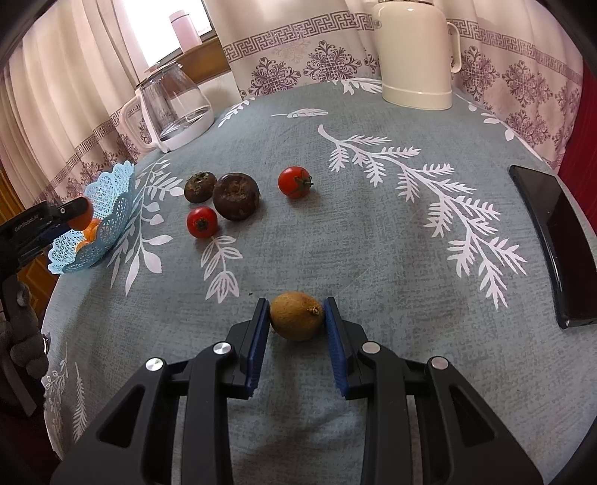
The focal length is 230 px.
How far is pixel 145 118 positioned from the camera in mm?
359

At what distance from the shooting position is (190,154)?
0.34 metres

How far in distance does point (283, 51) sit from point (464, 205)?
0.56 metres

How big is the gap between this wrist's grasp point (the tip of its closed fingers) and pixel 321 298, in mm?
15

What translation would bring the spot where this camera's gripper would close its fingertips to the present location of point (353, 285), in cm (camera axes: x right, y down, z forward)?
(3.2, -1.3, 0.3)

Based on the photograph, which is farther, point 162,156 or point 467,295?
point 162,156

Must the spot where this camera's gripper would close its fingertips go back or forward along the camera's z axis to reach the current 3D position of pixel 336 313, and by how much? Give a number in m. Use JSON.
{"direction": "back", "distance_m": 0.027}

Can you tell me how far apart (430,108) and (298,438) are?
404 mm

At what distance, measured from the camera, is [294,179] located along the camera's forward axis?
0.590 feet

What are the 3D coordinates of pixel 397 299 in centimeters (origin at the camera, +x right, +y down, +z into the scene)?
(5.7, 3.0, 11.8)

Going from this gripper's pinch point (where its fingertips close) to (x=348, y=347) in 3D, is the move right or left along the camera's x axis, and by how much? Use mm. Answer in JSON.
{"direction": "right", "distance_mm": 18}

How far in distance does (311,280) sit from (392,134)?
0.20 metres

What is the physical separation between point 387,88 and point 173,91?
426 mm

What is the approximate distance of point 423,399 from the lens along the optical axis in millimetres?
56

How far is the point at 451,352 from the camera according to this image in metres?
0.09

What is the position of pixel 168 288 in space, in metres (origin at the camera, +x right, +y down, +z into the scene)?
(-0.108, 0.035, 0.170)

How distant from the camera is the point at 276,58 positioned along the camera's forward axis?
0.44m

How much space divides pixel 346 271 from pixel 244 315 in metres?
0.07

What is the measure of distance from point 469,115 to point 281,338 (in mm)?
380

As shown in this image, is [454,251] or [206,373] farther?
[454,251]

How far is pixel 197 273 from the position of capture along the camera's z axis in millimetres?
172

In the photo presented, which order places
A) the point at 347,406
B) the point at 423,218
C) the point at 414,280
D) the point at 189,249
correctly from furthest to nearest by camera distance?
the point at 189,249 > the point at 423,218 > the point at 414,280 > the point at 347,406

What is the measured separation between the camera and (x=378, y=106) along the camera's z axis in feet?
0.95

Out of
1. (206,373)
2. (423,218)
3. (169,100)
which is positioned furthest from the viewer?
(169,100)

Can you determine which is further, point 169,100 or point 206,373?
point 169,100

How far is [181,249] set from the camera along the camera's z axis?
0.644 ft

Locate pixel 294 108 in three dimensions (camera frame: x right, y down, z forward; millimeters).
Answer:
(-4, -242, 351)
